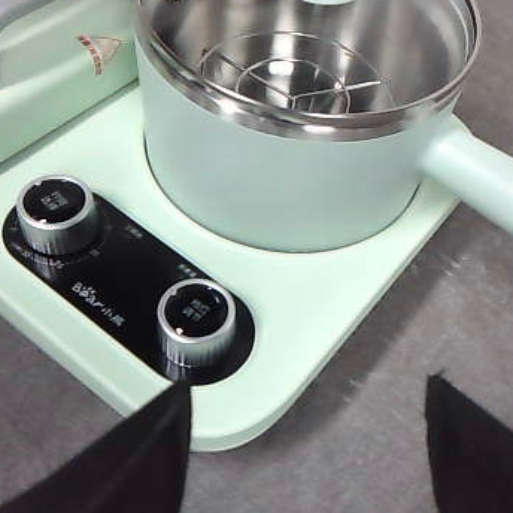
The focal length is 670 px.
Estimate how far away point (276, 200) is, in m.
0.299
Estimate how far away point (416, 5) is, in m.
0.337
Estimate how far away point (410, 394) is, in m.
0.354
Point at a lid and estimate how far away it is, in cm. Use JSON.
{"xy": [240, 24], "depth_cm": 34.7}
